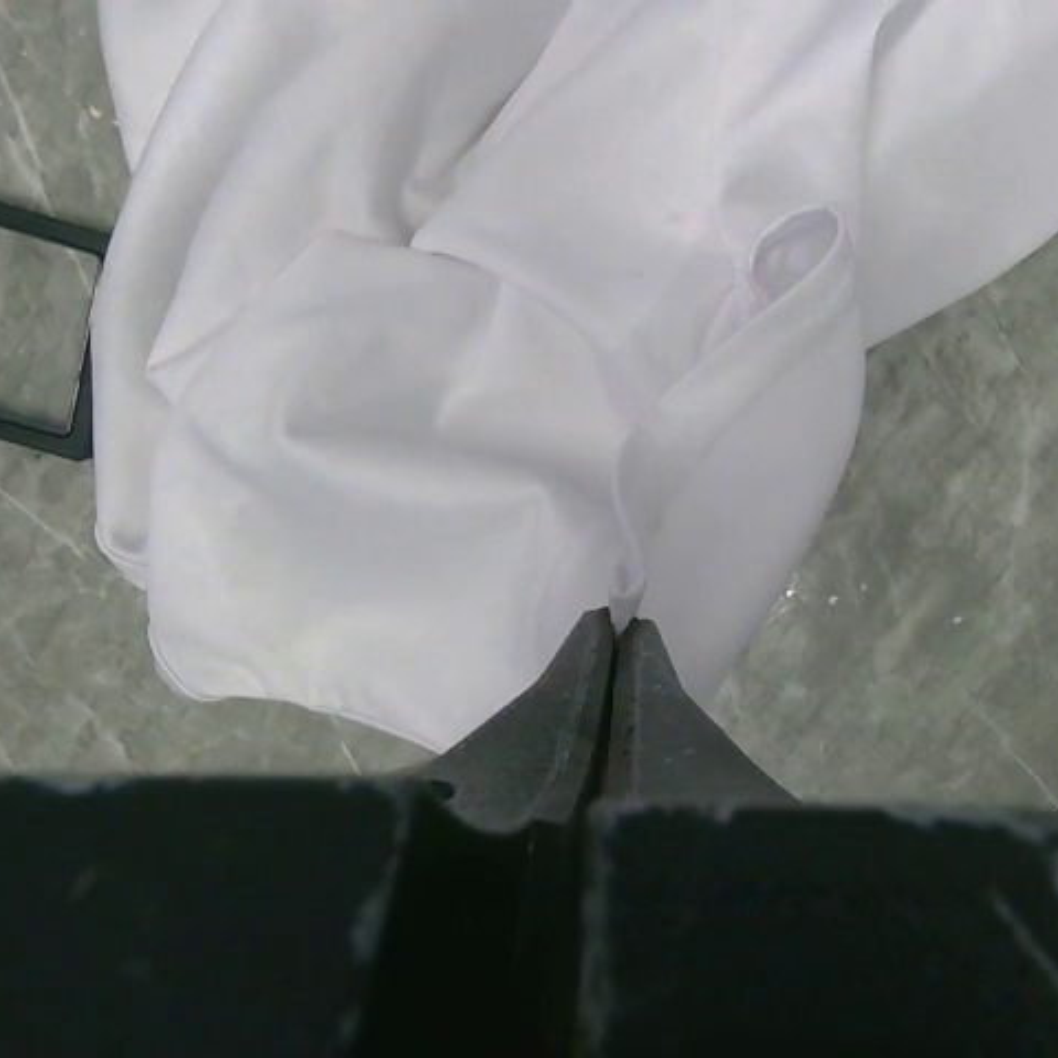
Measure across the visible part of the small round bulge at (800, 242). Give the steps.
Real span ≈ 2.8 cm
Edges: (753, 283), (833, 214)
Span in pixels = √((833 − 753)² + (283 − 214)²) = 106 px
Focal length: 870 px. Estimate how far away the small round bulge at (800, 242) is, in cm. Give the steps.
Distance from the camera = focal length × real span ÷ span in pixels = 870 × 2.8 ÷ 106 = 23.0 cm
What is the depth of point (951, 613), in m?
0.29
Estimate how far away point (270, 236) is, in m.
0.24
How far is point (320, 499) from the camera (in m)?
0.24
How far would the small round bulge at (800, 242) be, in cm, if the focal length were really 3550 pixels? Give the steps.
Distance from the camera = focal length × real span ÷ span in pixels = 3550 × 2.8 ÷ 106 = 93.8 cm
